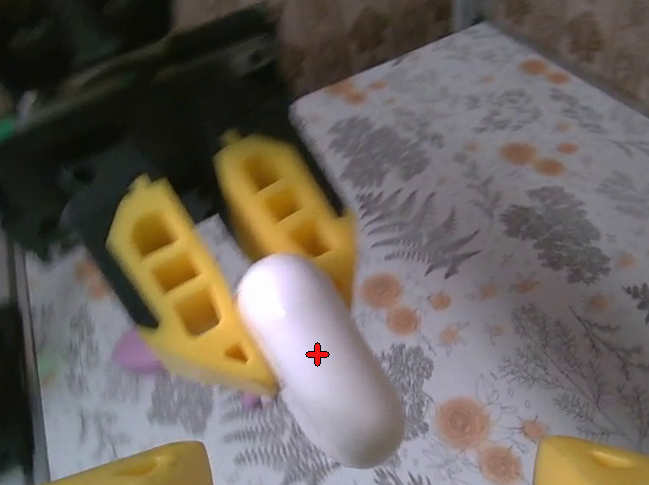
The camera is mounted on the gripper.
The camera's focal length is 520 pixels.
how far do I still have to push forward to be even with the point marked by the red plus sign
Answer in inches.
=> 1.2 inches.
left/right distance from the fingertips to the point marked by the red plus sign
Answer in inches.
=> Left by 0.5 inches.
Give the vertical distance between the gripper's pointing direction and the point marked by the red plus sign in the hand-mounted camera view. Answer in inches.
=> Up by 0.1 inches.
